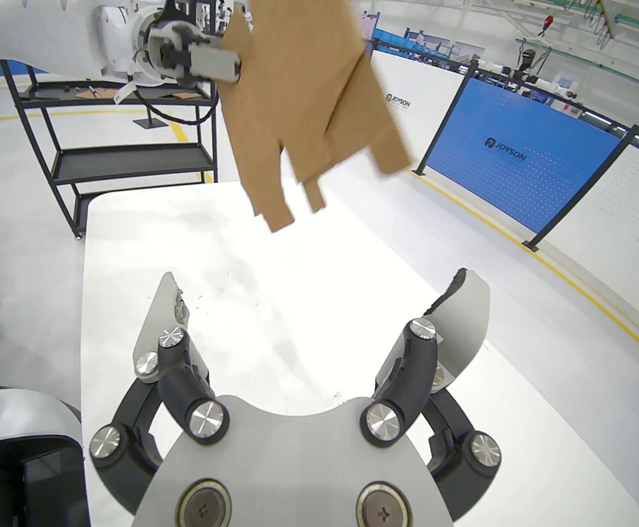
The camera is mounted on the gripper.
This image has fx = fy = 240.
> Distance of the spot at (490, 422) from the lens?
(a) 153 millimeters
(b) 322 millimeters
b
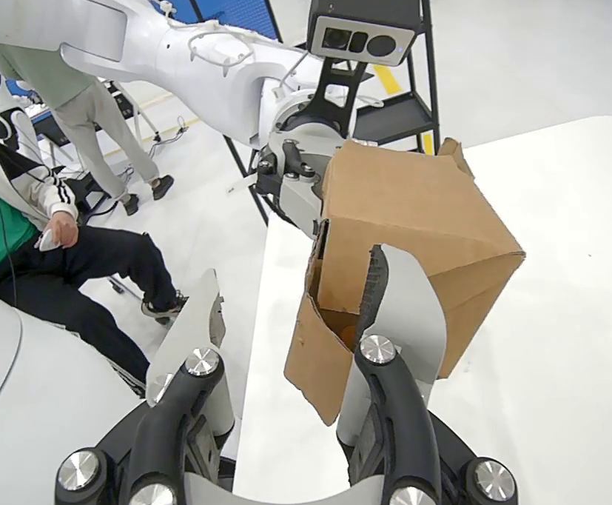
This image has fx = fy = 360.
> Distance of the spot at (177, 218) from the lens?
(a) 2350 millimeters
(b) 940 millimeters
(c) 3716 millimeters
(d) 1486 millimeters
a
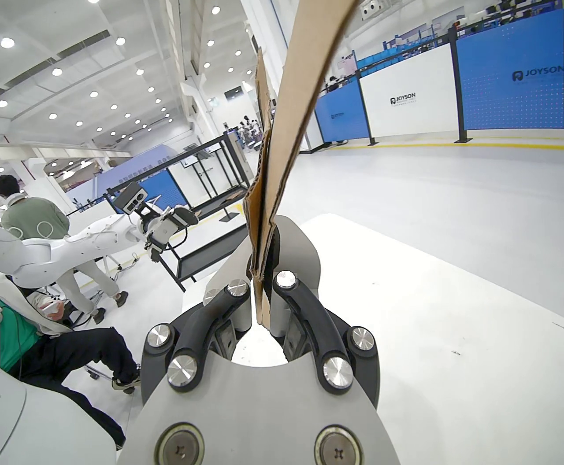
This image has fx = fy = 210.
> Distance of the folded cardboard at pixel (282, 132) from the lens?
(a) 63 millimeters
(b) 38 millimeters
a
